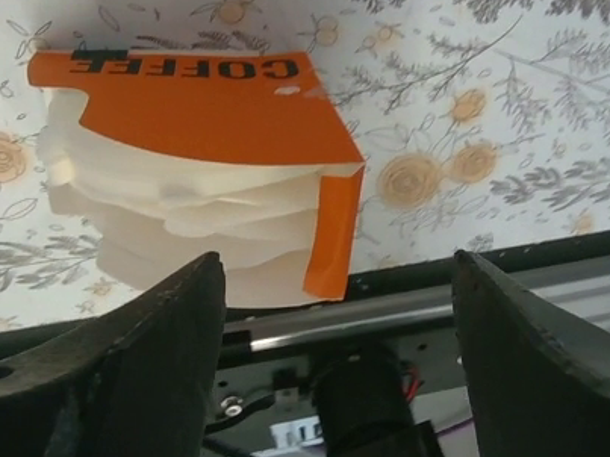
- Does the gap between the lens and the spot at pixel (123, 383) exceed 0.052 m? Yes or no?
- Yes
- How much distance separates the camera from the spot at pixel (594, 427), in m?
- 0.067 m or so.
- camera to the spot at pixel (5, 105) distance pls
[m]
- Its depth is about 0.288 m.
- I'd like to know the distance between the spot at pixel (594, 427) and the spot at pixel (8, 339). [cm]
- Best guess: 37.7 cm.
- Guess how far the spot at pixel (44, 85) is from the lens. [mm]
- Depth: 239 mm.
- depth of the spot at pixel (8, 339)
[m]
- 0.375 m from the camera.
